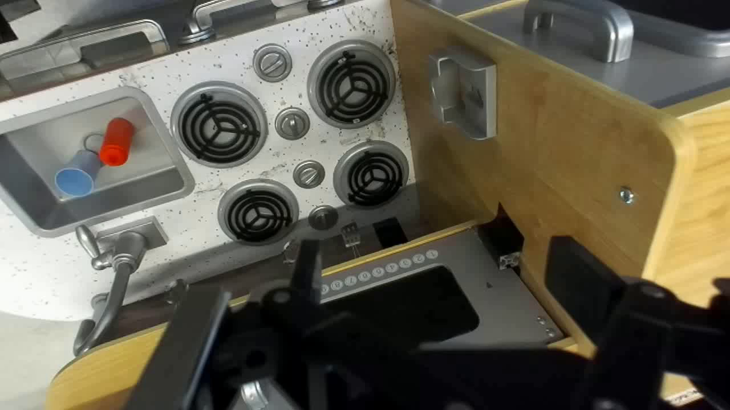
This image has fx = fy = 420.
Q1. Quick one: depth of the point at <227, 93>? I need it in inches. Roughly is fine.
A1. 23 inches

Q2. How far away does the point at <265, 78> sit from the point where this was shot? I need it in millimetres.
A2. 591 millimetres

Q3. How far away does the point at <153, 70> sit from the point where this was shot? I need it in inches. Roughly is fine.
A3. 22 inches

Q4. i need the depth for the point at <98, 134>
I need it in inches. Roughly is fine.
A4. 25 inches

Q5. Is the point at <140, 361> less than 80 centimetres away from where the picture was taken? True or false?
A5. true

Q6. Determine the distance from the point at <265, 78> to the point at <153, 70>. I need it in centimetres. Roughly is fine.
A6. 14 centimetres

